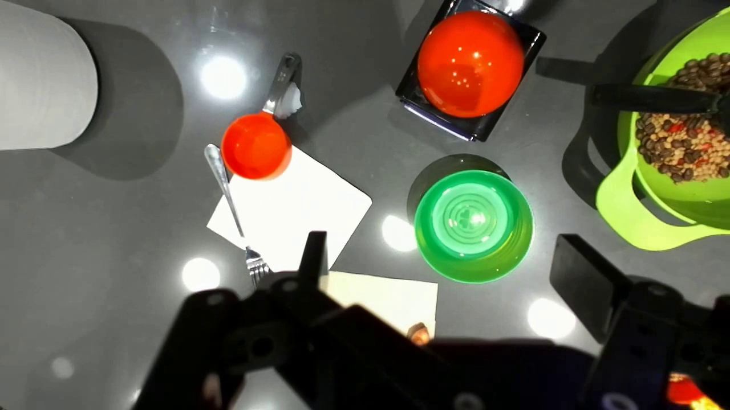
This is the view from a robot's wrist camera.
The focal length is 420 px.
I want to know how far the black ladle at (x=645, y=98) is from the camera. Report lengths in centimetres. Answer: The black ladle at (x=645, y=98) sits about 34.9 cm away.
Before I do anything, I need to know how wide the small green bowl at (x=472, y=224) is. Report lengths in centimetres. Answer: 12.1 cm or so.
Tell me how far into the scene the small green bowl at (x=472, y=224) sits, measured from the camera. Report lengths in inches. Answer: About 18.5 in.
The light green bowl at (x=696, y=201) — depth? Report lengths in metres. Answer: Depth: 0.421 m.
